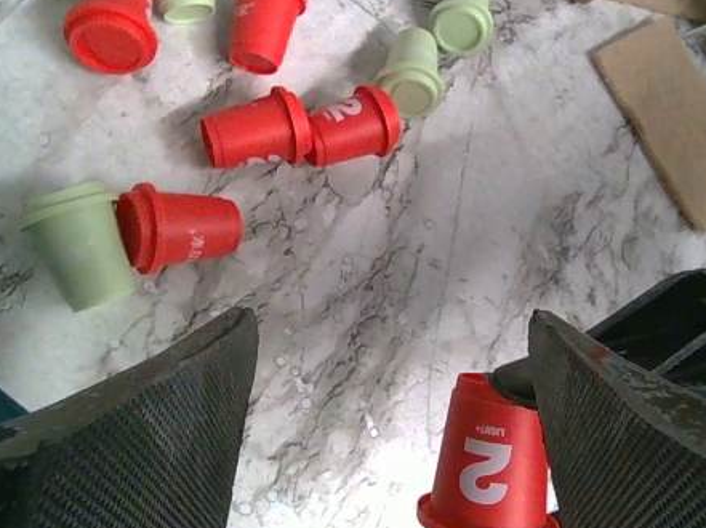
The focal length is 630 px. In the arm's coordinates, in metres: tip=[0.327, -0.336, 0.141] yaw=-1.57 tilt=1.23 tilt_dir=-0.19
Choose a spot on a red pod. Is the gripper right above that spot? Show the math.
Red pod: pixel (485, 517)
Spot straight below the gripper: (228, 375)
Gap right in the image ~ 0.027 m
Gap up in the image ~ -0.044 m
Image right, in the arm's axes = (cos(yaw), sin(yaw)) = (cos(-1.57), sin(-1.57)) = (0.001, -1.000)
Image up, in the arm's axes = (-sin(yaw), cos(yaw)) = (1.000, 0.001)
Move = gap right * image right + gap up * image up = 0.027 * (0.001, -1.000) + (-0.044) * (1.000, 0.001) = (-0.044, -0.027) m
Target = tip + move = (0.327, -0.336) + (-0.044, -0.027) = (0.283, -0.363) m
Distance to move = sqrt((-0.044)**2 + (-0.027)**2) = 0.052 m
Lined up (within 0.02 m)? 0.052 >= 0.02, so no
